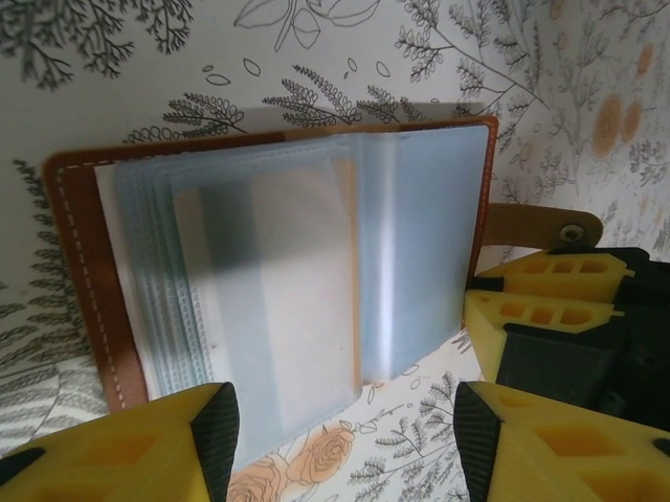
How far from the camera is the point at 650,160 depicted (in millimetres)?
328

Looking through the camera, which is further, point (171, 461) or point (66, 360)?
point (66, 360)

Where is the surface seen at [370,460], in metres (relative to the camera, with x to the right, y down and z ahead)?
(0.015, 0.101, 0.196)

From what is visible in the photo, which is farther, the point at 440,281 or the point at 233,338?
the point at 440,281

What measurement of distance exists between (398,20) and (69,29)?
95mm

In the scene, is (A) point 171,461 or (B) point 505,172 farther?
(B) point 505,172

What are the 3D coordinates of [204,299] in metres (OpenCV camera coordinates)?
(-0.035, 0.012, 0.105)

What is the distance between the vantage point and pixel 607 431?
66 millimetres

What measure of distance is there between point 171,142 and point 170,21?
1.08 inches

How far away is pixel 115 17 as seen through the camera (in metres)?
0.087

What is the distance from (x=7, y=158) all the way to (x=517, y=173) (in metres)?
0.202

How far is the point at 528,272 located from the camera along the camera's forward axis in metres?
0.190

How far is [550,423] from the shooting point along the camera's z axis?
0.228ft

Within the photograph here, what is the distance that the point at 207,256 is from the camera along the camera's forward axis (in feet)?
0.336

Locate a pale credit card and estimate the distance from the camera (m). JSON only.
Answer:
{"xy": [293, 272], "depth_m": 0.119}

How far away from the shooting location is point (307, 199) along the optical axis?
11.5 centimetres

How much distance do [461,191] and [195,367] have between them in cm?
11.5

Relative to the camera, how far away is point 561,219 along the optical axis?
0.182 m
